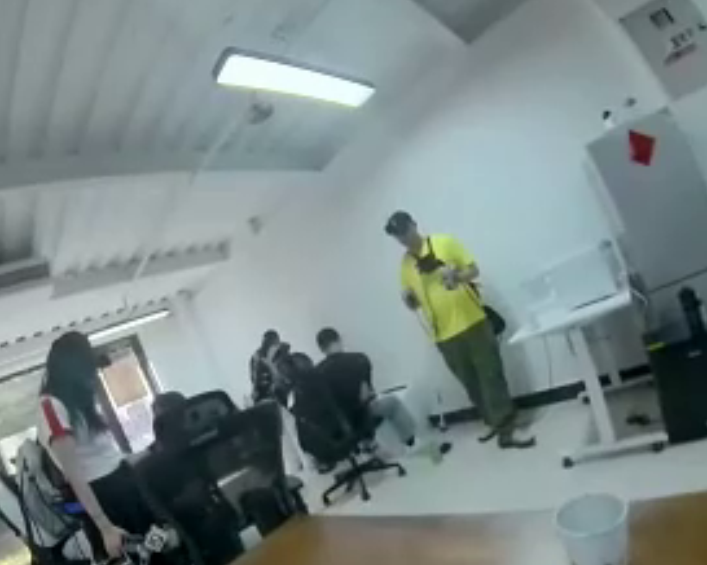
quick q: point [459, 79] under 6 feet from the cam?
no
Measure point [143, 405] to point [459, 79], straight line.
15.8 feet
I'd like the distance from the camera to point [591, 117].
8.3 feet
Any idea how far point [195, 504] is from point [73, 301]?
12.8 feet
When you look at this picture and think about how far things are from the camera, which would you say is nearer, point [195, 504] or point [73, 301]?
point [195, 504]
